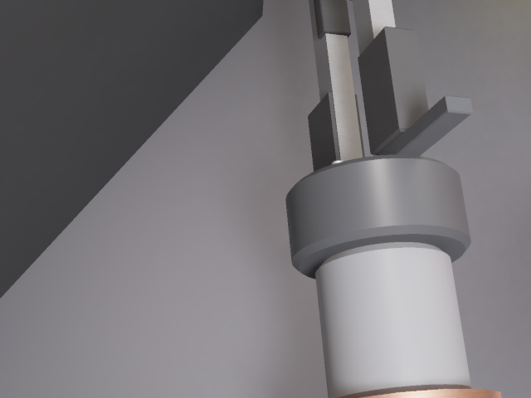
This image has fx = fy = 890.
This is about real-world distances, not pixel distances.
Q: The spot at (315, 21) is how far from the spot at (170, 361)?
A: 0.158 m
Q: how far away is the spot at (170, 361) from the camera in this shot
A: 0.367 m
Q: Distance of the spot at (138, 83) from camera < 0.25 m?
A: No
Q: How far is it from the spot at (138, 83) over to the spot at (51, 298)?
A: 0.099 m
